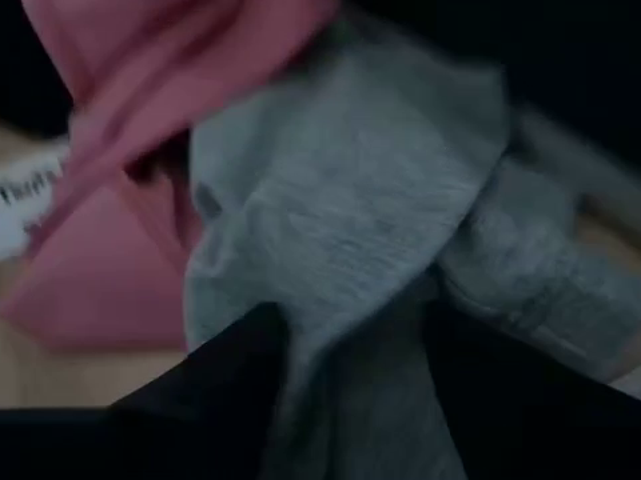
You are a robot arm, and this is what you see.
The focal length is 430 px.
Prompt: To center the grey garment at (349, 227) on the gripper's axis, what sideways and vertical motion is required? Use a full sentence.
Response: In the tool frame, pointing the fingers straight at the grey garment at (349, 227) calls for a shift of 1 mm left and 21 mm up.

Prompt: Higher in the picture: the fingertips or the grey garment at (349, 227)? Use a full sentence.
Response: The grey garment at (349, 227) is higher in the picture.

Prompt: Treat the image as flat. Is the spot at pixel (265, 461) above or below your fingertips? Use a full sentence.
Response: The spot at pixel (265, 461) appears below the fingertips in the image.

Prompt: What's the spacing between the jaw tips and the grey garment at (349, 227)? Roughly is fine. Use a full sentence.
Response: The distance from the fingertips to the grey garment at (349, 227) is 1 inch.

